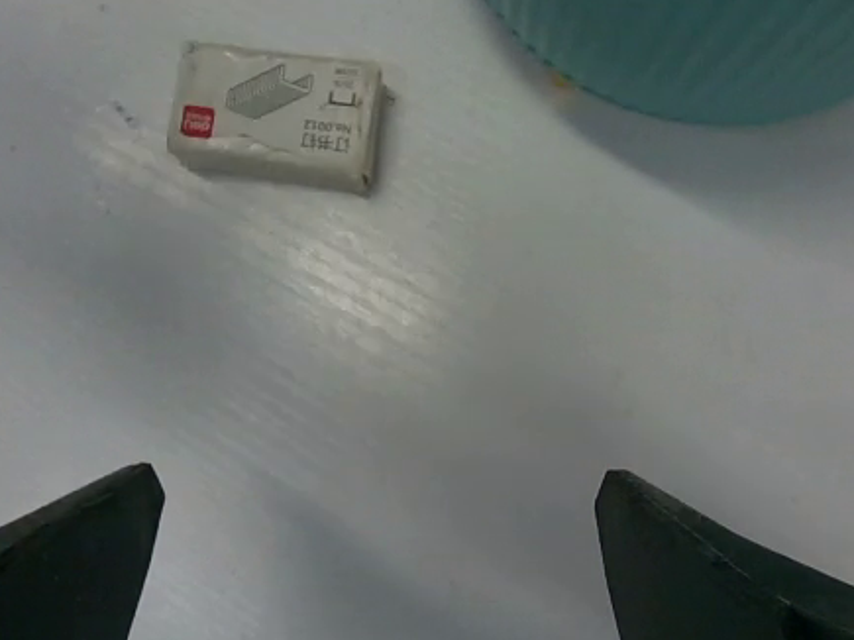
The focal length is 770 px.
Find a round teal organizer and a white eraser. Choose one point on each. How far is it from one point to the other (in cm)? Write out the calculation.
Round teal organizer: pixel (682, 24), depth ≈ 14.0 cm
White eraser: pixel (279, 116), depth ≈ 20.4 cm
Difference across the image ≈ 8.4 cm
Depth difference = 20.4 - 14.0 = 6.4 cm
Total distance = √(difference across the image² + depth difference²) = √(8.4² + 6.4²) = 10.6 cm
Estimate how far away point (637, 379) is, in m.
0.21
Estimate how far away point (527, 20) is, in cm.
17.4
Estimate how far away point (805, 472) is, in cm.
21.2
